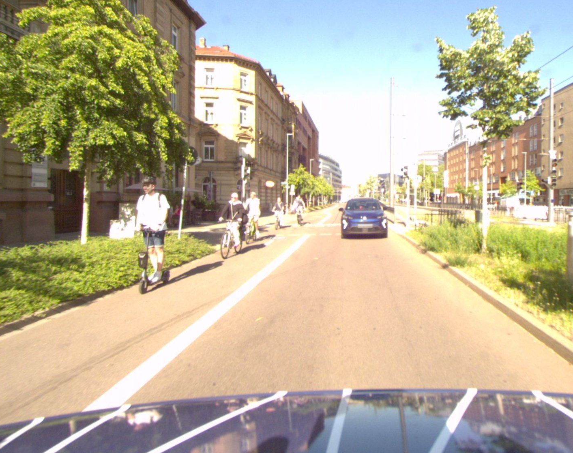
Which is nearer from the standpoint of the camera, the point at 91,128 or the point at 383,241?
the point at 91,128

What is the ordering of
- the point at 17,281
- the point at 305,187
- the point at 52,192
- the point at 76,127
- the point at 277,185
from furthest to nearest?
the point at 305,187 > the point at 277,185 > the point at 52,192 > the point at 76,127 > the point at 17,281

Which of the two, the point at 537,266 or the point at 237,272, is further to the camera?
the point at 237,272

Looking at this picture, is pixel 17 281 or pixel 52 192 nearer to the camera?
pixel 17 281

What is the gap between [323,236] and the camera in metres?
16.1

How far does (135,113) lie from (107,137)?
165cm

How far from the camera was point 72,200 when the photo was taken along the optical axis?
1632 cm

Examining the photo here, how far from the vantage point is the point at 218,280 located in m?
8.37

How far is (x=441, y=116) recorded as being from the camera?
27.7 ft

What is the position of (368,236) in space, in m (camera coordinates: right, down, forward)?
(3.67, 0.41, 15.55)

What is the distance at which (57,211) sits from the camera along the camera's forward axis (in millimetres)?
15656

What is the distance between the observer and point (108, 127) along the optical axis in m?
8.99

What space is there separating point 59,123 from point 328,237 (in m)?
9.95

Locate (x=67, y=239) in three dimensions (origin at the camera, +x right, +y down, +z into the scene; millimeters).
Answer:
(-7776, 432, 15274)

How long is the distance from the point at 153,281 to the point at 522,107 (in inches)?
325

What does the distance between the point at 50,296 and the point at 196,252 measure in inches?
188

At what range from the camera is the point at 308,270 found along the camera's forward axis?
29.2 ft

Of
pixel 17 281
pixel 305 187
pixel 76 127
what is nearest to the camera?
pixel 17 281

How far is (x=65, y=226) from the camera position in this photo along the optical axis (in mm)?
16114

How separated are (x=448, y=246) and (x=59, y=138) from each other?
9.32 meters

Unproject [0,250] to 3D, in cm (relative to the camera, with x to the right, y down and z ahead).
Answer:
(-813, 64, 1249)

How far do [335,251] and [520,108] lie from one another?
661cm

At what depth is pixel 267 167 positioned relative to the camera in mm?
44680
